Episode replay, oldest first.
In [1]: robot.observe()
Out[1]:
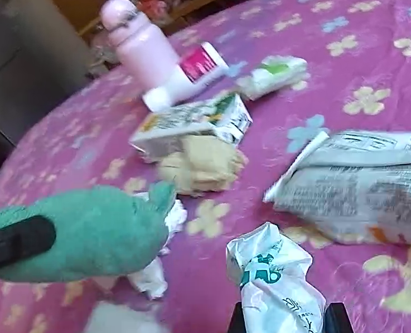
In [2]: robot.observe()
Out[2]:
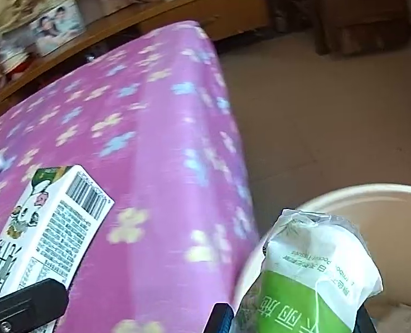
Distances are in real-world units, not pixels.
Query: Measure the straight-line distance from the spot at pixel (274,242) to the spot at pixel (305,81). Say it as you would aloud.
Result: One hundred twenty-two centimetres.
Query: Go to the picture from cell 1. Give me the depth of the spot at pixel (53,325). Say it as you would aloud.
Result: Twenty-nine centimetres.
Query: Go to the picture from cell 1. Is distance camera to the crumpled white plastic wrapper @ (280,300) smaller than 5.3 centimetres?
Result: No.
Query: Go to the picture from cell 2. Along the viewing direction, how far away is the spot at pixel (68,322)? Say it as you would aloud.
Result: Twenty-three centimetres.
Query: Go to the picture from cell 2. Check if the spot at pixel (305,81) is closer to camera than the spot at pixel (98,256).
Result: No.
